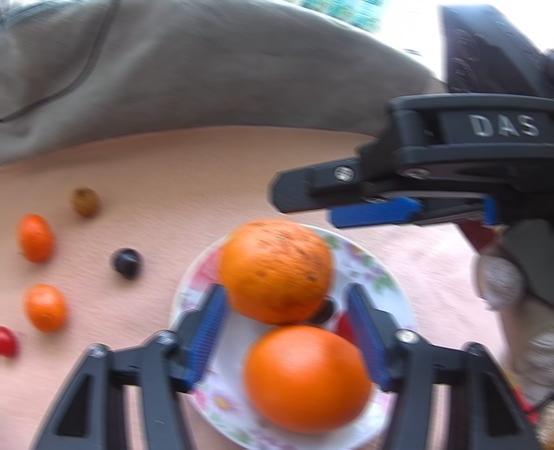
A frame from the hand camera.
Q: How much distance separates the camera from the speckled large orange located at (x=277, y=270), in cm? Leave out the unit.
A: 13.1
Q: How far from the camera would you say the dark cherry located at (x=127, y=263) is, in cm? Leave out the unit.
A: 16.2
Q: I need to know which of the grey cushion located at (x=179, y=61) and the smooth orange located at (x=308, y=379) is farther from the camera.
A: grey cushion
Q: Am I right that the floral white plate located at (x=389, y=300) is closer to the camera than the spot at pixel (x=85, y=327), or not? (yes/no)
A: No
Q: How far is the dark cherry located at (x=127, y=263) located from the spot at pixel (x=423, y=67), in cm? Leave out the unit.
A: 50.0
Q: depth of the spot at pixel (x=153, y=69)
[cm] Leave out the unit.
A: 18.9
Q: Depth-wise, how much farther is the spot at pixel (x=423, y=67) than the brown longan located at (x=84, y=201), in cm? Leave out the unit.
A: 13.9
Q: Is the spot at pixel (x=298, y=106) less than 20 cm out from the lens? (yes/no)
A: No
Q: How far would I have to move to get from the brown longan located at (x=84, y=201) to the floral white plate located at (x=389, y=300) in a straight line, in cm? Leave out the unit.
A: 28.1
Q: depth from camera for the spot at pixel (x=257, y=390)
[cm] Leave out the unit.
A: 10.6
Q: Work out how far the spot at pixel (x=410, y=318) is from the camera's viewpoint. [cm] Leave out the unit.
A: 17.1
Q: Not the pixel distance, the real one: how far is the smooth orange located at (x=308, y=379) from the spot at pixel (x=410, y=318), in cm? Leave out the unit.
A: 11.8
